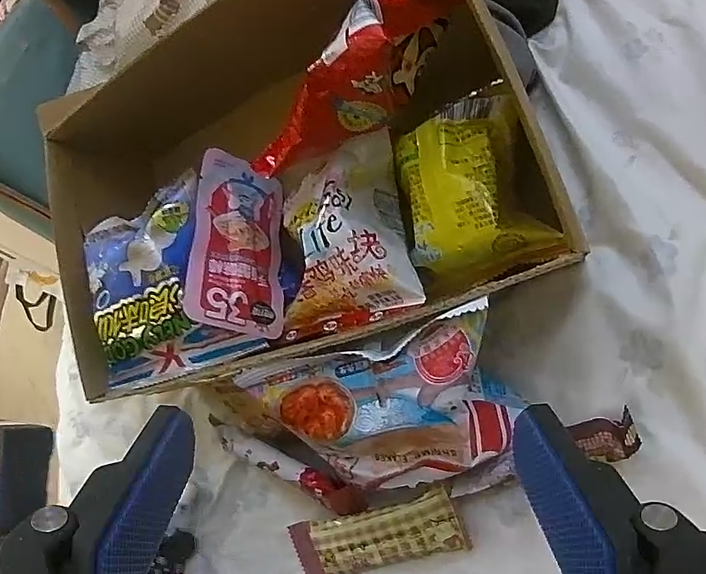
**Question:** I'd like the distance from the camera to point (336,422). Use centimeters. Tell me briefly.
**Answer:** Point (336,422) appears at a camera distance of 22.0 centimetres.

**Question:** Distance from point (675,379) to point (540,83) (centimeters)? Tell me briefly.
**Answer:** Point (540,83) and point (675,379) are 20.3 centimetres apart.

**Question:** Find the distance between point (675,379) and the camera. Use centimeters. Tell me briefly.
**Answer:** The range from the camera to point (675,379) is 20.0 centimetres.

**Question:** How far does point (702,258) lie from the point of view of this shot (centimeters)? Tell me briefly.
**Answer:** The estimated depth of point (702,258) from the camera is 21.1 centimetres.

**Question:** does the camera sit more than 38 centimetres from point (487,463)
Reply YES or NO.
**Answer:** NO

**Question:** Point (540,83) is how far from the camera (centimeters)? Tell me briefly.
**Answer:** From the lens, point (540,83) is about 30.5 centimetres away.

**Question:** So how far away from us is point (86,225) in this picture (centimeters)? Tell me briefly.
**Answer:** Point (86,225) lies at roughly 31.9 centimetres from the camera.

